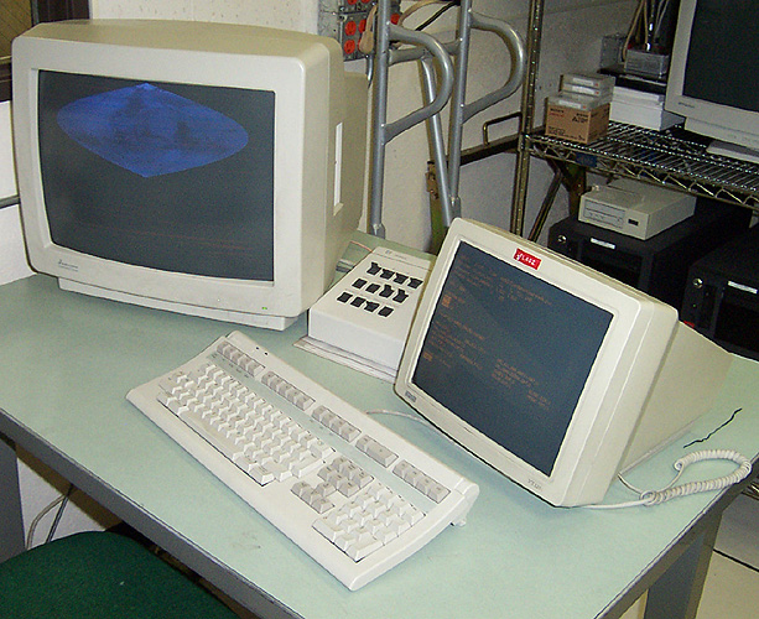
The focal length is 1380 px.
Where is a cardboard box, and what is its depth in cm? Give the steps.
Location: (577, 123)
Edge pixels: (546, 121), (608, 124)
Span in the image = √((608 − 546)² + (124 − 121)²) = 62 px
True span ≈ 14.2 cm
Distance = focal length × true span ÷ span in the image = 1380 × 14.2 ÷ 62 = 316.1 cm
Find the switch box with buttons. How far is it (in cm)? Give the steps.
Location: (372, 307)
Edge pixels: (334, 346), (419, 258)
Span in the image = √((419 − 334)² + (346 − 258)²) = 122 px
True span ≈ 18.5 cm
Distance = focal length × true span ÷ span in the image = 1380 × 18.5 ÷ 122 = 209.3 cm
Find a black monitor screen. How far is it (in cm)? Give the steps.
Location: (160, 172)
Edge pixels: (39, 125), (271, 217)
Span in the image = √((271 − 39)² + (217 − 125)²) = 250 px
True span ≈ 37.7 cm
Distance = focal length × true span ÷ span in the image = 1380 × 37.7 ÷ 250 = 208.1 cm
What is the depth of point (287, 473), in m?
1.771
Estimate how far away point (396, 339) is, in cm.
202.1
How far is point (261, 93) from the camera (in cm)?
197.2
